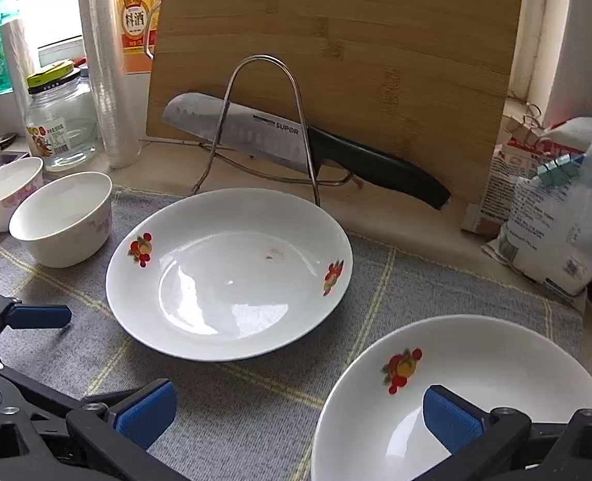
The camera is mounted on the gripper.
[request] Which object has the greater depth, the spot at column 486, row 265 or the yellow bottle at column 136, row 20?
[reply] The yellow bottle at column 136, row 20
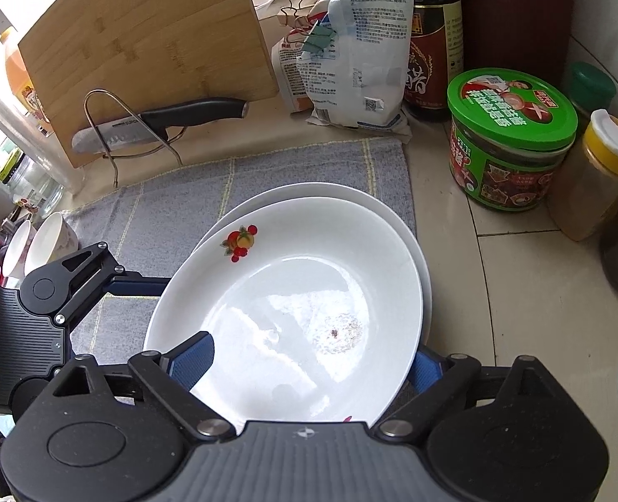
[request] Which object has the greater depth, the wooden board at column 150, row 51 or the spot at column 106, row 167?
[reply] The spot at column 106, row 167
